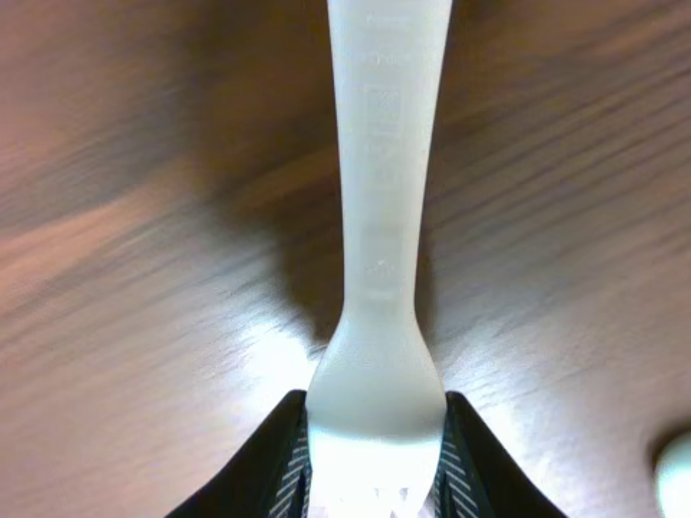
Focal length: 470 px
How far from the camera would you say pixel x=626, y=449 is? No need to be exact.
Its depth is about 12 centimeters.
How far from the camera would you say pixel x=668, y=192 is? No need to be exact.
Its depth is about 9 centimeters.
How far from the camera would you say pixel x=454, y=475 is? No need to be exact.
Its depth is about 8 centimeters.
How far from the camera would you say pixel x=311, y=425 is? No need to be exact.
Its depth is about 8 centimeters.
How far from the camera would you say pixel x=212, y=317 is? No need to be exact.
Its depth is about 11 centimeters.
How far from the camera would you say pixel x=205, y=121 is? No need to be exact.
Its depth is about 9 centimeters.
